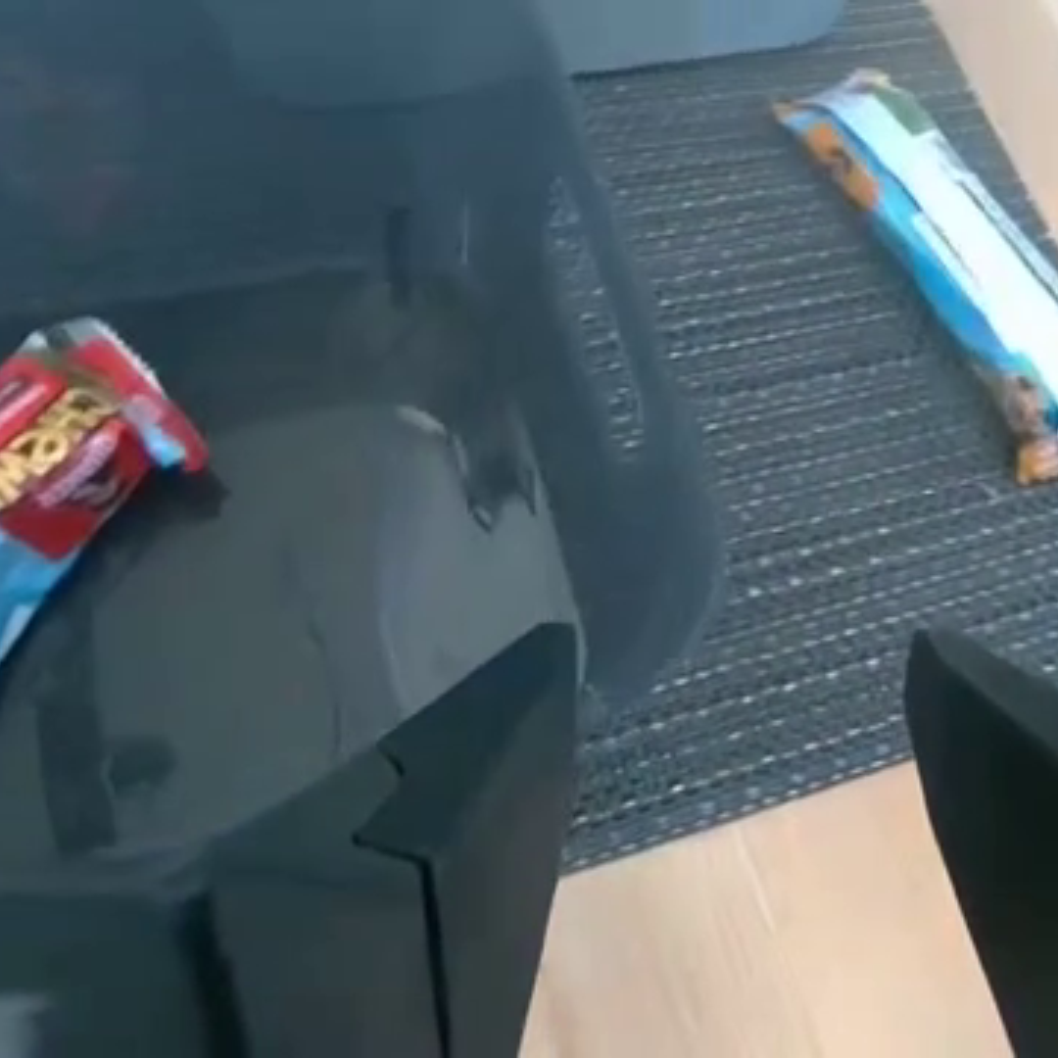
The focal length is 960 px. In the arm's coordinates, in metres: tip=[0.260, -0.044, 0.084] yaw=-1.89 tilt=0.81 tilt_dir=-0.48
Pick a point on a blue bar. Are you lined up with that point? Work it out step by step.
Blue bar: at (965, 251)
Going straight down, the gripper lands at: (634, 814)
Offset right in the image ≈ 0.080 m
Offset up in the image ≈ 0.137 m
Image right, in the arm's axes = (cos(yaw), sin(yaw)) = (cos(-1.89), sin(-1.89)) = (-0.314, -0.949)
Image up, in the arm's axes = (-sin(yaw), cos(yaw)) = (0.949, -0.314)
Move = offset right * image right + offset up * image up = 0.080 * (-0.314, -0.949) + 0.137 * (0.949, -0.314) = (0.105, -0.119) m
Target = tip + move = (0.260, -0.044) + (0.105, -0.119) = (0.365, -0.163) m
Distance to move = sqrt(0.105^2 + (-0.119)^2) = 0.159 m
Lined up (within 0.02 m)? 0.159 >= 0.02, so no
